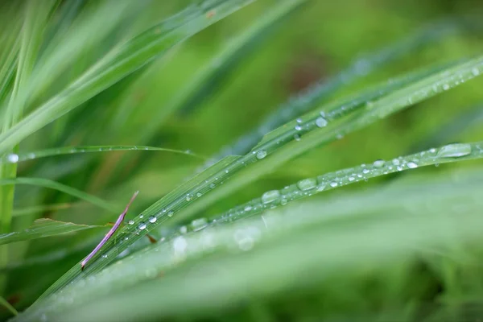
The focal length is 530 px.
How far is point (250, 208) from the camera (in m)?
0.095
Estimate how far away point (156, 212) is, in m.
0.096
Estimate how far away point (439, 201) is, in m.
0.080
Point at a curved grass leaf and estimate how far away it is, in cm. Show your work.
Position in the image: (335, 84)
Edge pixels: (207, 163), (453, 23)
Apparent size = sqrt((453 - 207)**2 + (163 - 23)**2) = 283 px
Physical size ~ 7.3 cm
Distance from the camera = focal length * physical size / apparent size = 530 * 7.3 / 283 = 13.7 cm
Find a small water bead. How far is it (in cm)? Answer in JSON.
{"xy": [454, 150], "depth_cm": 9.6}
